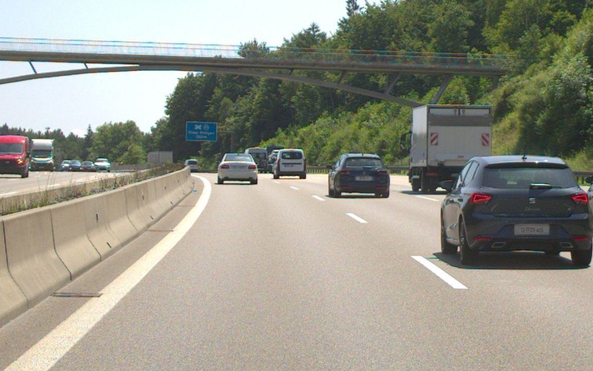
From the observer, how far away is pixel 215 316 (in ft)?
53.5

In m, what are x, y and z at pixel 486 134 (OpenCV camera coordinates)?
(6.71, -1.79, 64.09)

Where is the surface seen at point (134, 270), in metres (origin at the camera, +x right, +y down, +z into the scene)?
(-1.97, 1.03, 21.98)

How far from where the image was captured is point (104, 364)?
12.5 metres

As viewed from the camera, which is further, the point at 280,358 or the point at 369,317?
the point at 369,317

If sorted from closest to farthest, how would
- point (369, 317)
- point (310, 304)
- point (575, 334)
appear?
point (575, 334) < point (369, 317) < point (310, 304)

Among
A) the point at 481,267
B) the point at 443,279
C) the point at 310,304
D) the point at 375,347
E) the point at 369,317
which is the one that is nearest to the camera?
the point at 375,347

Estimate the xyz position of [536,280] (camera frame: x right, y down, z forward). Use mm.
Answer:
(2746, 1077, 20706)

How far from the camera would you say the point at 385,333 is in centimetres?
1488

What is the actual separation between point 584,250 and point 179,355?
9812 mm

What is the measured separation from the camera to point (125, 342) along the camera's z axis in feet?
46.2

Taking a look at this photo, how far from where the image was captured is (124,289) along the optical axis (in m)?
19.1

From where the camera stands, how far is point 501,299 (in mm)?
18276

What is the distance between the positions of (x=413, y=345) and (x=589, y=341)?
1477 millimetres

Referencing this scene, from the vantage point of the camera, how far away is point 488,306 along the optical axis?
57.5 ft

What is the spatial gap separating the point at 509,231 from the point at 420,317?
18.5 ft

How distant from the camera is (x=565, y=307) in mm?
17485

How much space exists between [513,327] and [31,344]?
4.22 m

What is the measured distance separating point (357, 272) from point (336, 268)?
613mm

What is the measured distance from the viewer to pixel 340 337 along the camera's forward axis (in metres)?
14.6

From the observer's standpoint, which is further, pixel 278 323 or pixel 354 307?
pixel 354 307

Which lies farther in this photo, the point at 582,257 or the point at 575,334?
the point at 582,257

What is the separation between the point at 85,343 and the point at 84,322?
1.68 metres
